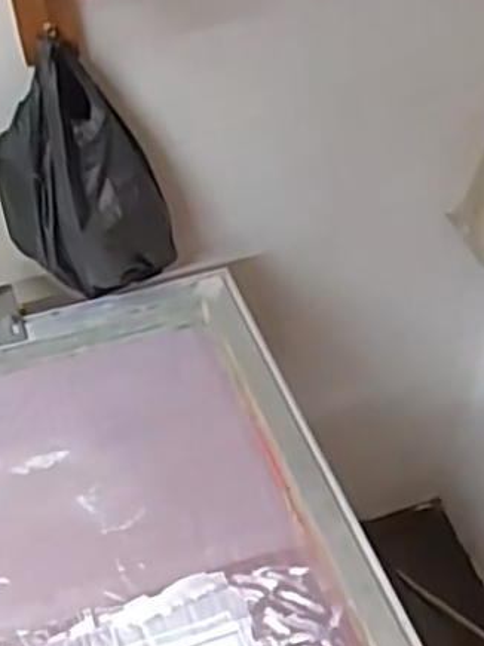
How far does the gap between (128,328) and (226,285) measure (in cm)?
11.0

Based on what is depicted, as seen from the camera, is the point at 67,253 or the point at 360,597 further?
the point at 67,253

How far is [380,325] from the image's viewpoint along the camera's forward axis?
1.387m

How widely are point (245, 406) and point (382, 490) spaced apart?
955mm

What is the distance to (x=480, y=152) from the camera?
116.5 centimetres

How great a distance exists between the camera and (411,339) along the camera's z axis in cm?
137.8

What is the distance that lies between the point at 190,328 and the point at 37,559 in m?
0.286

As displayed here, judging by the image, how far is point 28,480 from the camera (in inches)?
31.89

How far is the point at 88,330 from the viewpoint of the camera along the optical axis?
3.010 ft

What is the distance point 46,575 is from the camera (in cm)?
73.9

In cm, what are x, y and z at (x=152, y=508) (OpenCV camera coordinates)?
(-7.9, 16.2, 78.4)

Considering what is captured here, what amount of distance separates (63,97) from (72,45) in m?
0.044

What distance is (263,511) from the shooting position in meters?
0.779

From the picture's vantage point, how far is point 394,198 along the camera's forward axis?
126.6cm

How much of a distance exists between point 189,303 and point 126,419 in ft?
0.478

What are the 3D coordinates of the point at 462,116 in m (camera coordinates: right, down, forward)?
(0.268, -0.244, 1.157)

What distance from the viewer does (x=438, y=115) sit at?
1.171 m

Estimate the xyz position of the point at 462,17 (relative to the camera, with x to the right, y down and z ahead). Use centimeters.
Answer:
(24.8, -33.5, 108.8)
